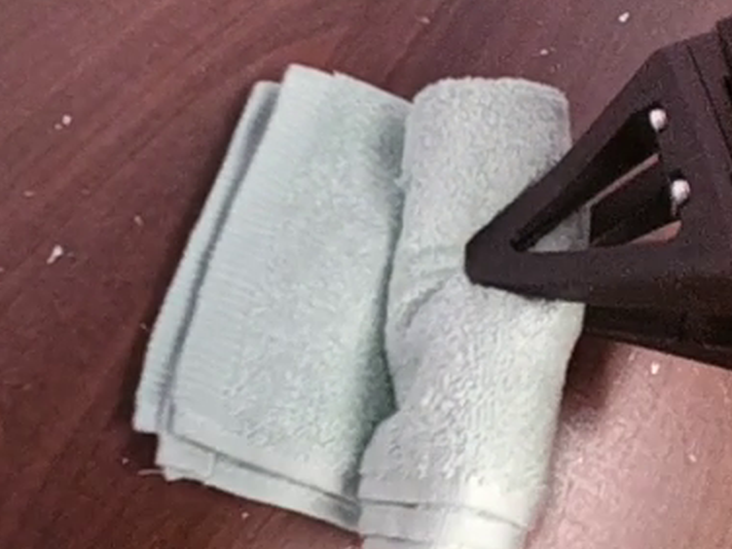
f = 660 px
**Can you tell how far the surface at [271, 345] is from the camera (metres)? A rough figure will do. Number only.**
0.17

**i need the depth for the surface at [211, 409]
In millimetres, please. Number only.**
165

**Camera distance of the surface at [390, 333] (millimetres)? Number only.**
175

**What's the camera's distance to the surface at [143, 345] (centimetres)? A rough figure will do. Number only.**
18

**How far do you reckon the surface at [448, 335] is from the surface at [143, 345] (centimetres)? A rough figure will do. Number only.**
9

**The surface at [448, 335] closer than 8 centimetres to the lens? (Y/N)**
N.

